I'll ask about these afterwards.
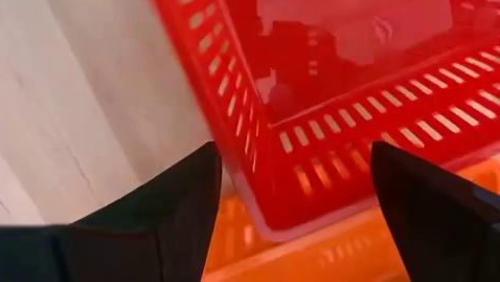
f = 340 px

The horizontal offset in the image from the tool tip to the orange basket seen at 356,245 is 1.3in right.
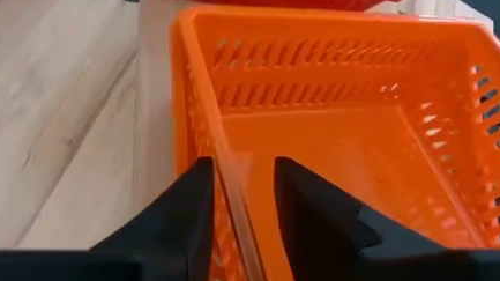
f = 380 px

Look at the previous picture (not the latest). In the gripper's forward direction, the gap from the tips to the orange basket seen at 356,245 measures 1.6in.
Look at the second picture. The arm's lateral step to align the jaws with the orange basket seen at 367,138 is 3.0in right.
